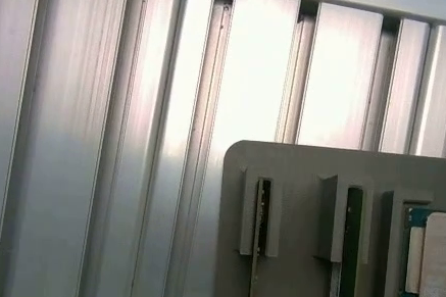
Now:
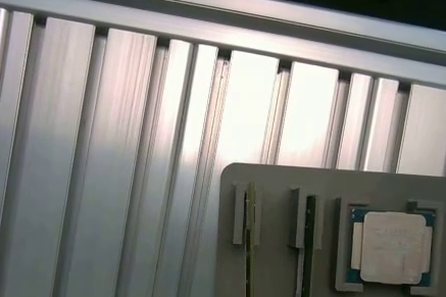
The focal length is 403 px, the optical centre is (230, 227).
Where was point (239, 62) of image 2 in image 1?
[245, 5]
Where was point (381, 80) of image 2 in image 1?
[441, 29]
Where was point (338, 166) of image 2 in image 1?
[384, 151]
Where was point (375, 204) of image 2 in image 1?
[440, 202]
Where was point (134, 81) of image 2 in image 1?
[100, 30]
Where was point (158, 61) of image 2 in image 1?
[134, 5]
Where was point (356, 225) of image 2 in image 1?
[414, 230]
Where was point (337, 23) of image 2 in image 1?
out of view
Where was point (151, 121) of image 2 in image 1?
[124, 89]
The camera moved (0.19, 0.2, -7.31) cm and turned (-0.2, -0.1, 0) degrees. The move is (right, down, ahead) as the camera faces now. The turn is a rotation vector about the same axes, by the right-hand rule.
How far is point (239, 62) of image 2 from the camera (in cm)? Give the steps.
In image 1: (245, 5)
Lens distortion: small
With the camera's turn undone = (245, 5) rotated by (0.2, 0.1, 0) degrees = (246, 3)
Shift in y = 3 - 62 = -59 px
Pixels from centre = 3 - 227 = -224 px
Depth = (focal length · move down - pixels from centre · move ahead) / shift = (403 · 0.2 - (-224) · (-7.31)) / (-59) = (80.6 - 1637.44) / (-59) = -1556.84 / (-59) = 26.4 cm
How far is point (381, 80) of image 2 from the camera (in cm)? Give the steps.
In image 1: (441, 29)
Lens distortion: small
With the camera's turn undone = (441, 29) rotated by (0.2, 0.1, 0) degrees = (442, 27)
Shift in x = 442 - 381 = 61 px
Pixels from centre = 442 - 230 = 212 px
Depth = (focal length · move right - pixels from centre · move ahead) / shift = (403 · 0.19 - 212 · (-7.31)) / 61 = (76.57 - (-1549.72)) / 61 = 1626.29 / 61 = 26.7 cm
